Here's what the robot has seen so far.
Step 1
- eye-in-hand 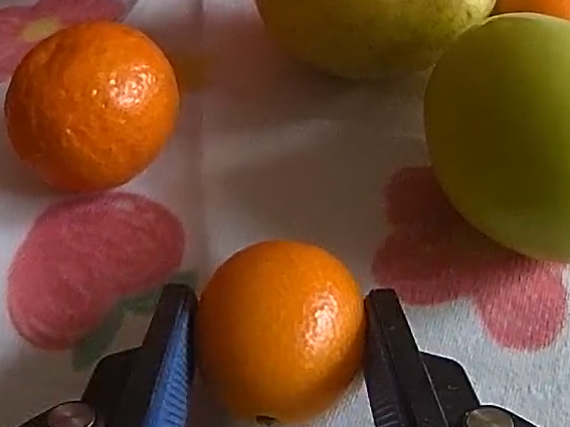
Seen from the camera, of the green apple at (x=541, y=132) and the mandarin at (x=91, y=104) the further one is the mandarin.
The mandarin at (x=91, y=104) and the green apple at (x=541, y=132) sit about 3.9 inches from each other.
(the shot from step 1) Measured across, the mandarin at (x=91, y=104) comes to 1.8 inches.
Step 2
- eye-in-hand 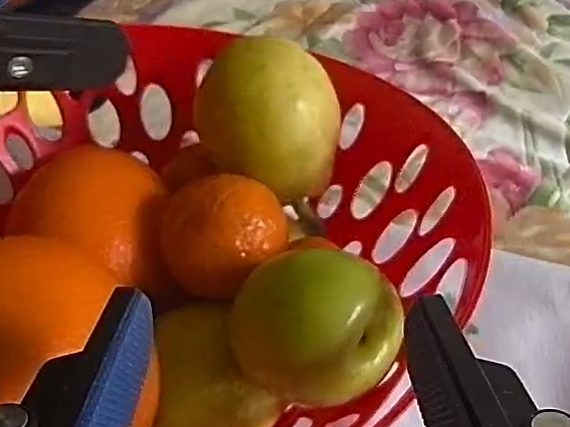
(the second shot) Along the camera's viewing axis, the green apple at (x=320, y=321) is 6.4 inches out.
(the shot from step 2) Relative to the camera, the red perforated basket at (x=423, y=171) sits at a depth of 8.8 inches.
